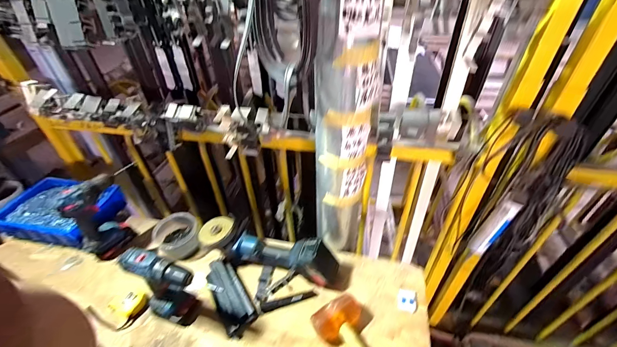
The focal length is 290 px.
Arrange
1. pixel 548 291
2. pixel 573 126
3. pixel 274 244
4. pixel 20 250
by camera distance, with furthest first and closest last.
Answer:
pixel 548 291
pixel 20 250
pixel 274 244
pixel 573 126

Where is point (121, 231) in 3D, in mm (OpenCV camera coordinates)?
(-583, 182, 897)

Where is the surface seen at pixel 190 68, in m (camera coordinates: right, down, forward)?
(-0.391, -0.348, 0.951)

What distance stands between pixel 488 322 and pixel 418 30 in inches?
62.37

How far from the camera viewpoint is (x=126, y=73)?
4.878 feet

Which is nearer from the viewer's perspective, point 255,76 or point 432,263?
point 255,76

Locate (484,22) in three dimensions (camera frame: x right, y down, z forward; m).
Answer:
(0.345, -0.296, 0.563)

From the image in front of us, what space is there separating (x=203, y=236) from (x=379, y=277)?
50.8 cm

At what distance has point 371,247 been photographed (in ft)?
3.928

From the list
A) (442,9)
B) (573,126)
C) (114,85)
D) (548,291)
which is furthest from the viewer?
(114,85)

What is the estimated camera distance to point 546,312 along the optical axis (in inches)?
49.44

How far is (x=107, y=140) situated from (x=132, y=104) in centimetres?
38.6

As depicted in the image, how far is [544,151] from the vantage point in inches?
27.45

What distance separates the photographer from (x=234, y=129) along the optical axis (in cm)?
84.8

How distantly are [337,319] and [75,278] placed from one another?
77.8 centimetres

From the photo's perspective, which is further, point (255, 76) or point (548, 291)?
point (548, 291)

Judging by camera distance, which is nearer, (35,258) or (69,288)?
(69,288)

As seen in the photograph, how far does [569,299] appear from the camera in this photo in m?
1.174

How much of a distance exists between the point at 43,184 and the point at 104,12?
72.8 cm

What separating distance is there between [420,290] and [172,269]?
1.913 feet

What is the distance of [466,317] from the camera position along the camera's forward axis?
136.8 cm

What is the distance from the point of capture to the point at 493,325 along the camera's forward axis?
1484 millimetres

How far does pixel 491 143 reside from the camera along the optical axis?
717mm
